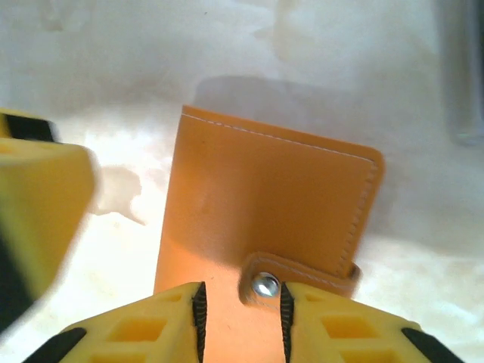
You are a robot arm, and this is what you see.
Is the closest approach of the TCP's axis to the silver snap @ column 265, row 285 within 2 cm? yes
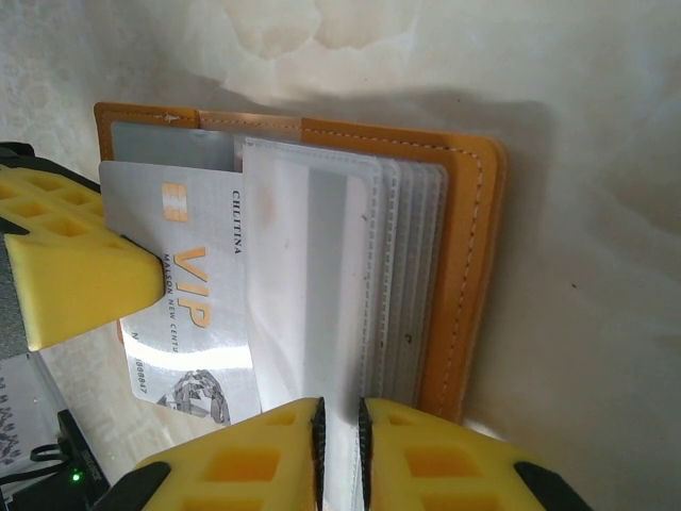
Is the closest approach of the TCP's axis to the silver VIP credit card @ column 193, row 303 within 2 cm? no
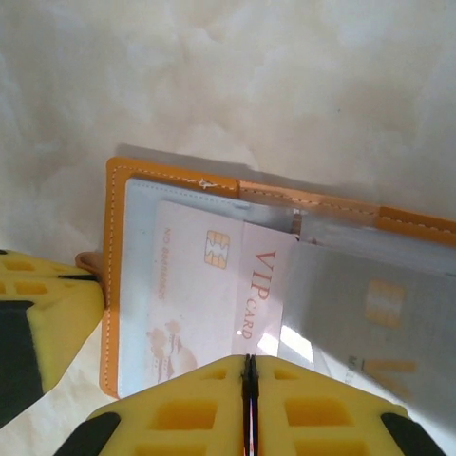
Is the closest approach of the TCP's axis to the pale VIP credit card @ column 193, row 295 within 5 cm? yes
